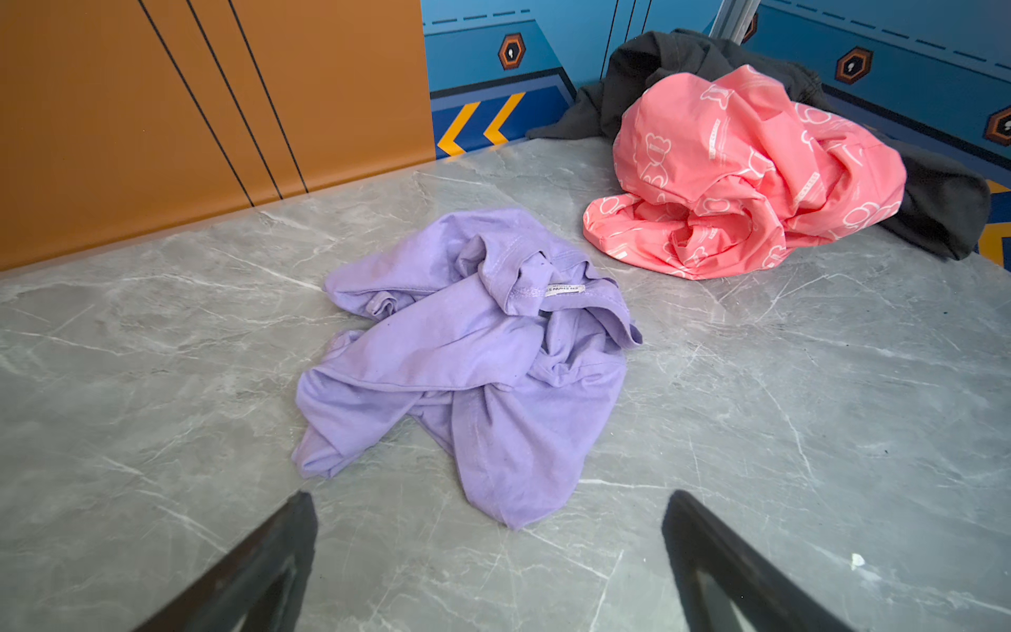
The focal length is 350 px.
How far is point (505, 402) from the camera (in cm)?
27.9
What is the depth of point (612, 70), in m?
0.519
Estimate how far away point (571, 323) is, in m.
0.325
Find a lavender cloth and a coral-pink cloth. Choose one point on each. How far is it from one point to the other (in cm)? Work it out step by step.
Lavender cloth: pixel (489, 352), depth ≈ 27.9 cm
Coral-pink cloth: pixel (753, 176), depth ≈ 33.0 cm
Difference in the image plane ≈ 28.7 cm
Depth difference = 33.0 - 27.9 = 5.1 cm
Total distance = √(difference in the image plane² + depth difference²) = √(28.7² + 5.1²) = 29.1 cm
